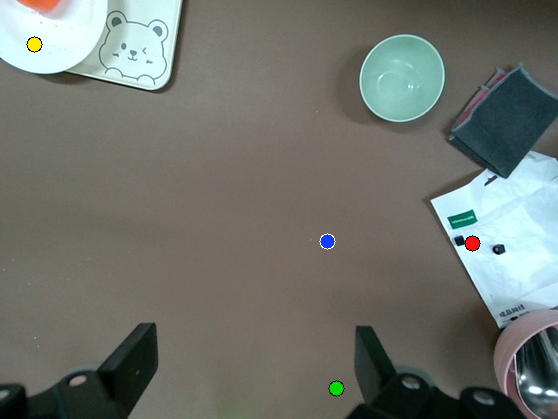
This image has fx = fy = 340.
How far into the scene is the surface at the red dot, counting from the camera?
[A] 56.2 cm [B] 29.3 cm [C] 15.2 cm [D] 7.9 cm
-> A
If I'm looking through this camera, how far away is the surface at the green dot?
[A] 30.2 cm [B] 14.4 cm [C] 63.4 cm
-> C
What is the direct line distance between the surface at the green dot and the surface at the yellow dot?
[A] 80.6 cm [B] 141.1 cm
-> A
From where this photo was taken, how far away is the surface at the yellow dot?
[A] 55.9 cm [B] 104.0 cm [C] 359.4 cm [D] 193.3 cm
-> A
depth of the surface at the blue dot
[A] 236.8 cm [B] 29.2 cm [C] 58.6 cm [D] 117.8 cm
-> C
